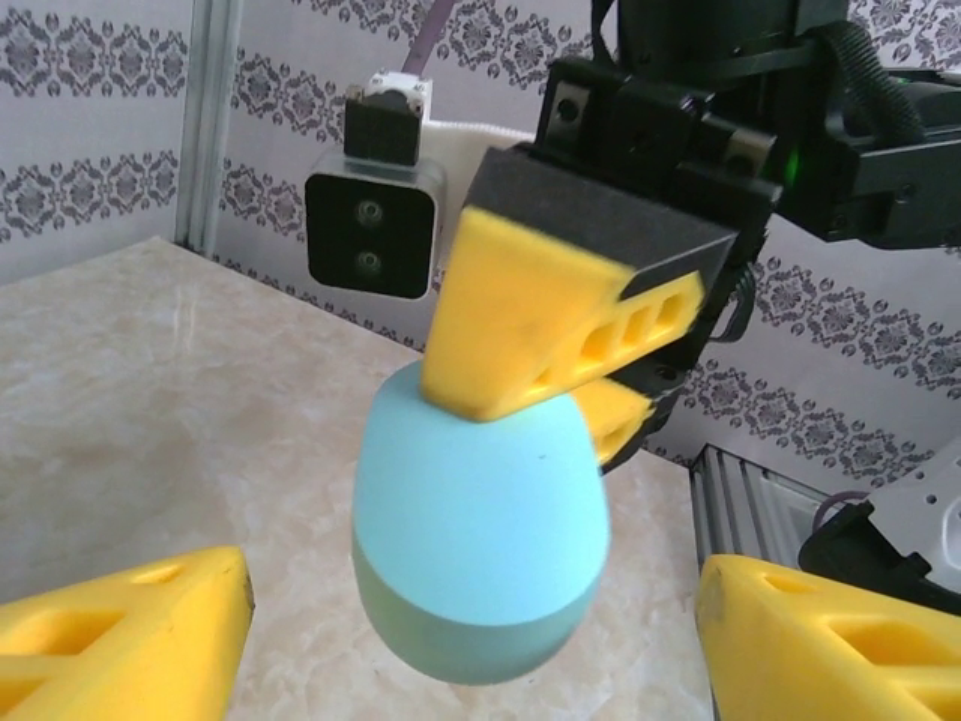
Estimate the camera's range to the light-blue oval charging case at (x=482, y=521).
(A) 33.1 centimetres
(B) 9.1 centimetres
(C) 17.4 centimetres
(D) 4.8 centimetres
B
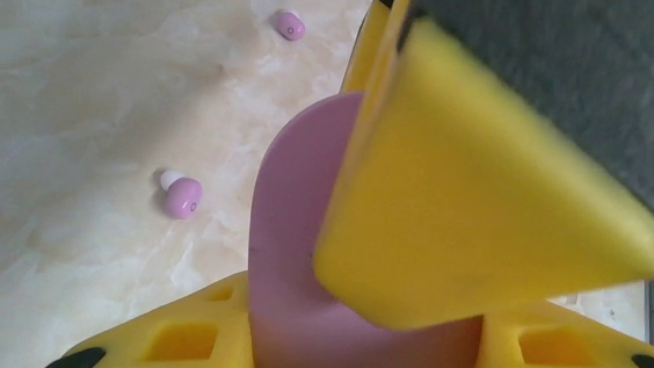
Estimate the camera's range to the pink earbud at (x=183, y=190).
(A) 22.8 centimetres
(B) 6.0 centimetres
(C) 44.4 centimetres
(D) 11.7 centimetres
A
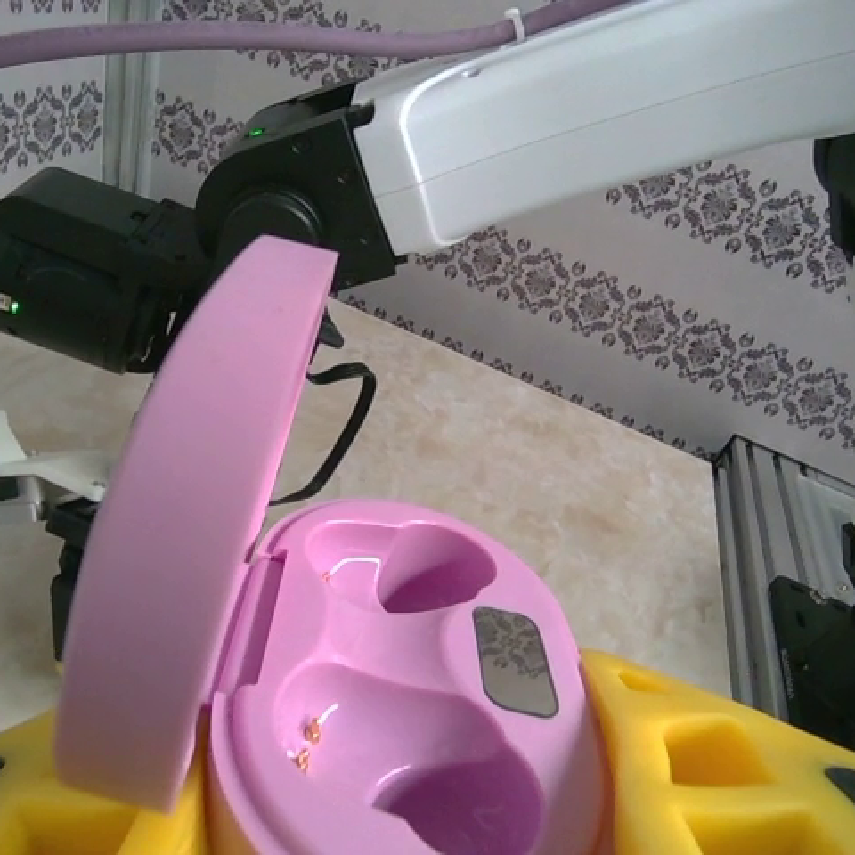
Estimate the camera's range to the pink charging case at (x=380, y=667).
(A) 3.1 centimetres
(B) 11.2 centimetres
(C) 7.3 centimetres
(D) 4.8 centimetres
C
